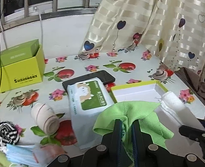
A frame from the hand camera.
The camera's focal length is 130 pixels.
Between the limp green cloth seen at (x=142, y=115) and the spot at (x=172, y=79), the one that lies farther from the camera is the spot at (x=172, y=79).
Measured in 3D, the distance from the limp green cloth seen at (x=142, y=115) to the spot at (x=41, y=101) is 30.9 cm.
Looking at the spot at (x=41, y=101) and the spot at (x=70, y=58), what sits nearer the lens is the spot at (x=41, y=101).
